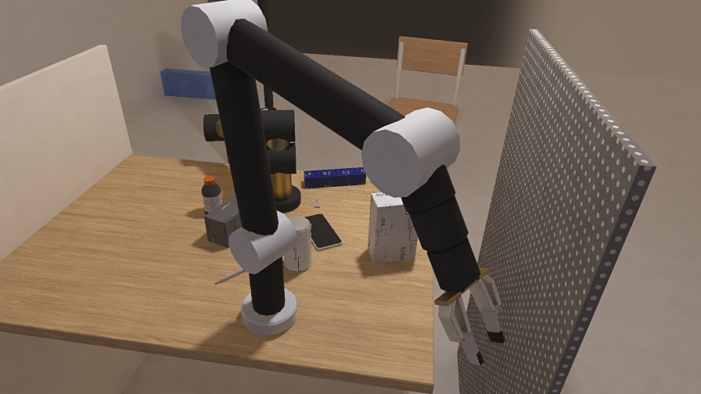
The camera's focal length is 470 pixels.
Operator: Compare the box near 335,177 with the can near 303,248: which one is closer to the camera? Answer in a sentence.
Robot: The can is closer.
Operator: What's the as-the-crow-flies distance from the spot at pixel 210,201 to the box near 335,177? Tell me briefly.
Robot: roughly 0.38 m
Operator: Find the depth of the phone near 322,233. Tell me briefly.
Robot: About 1.24 m from the camera.
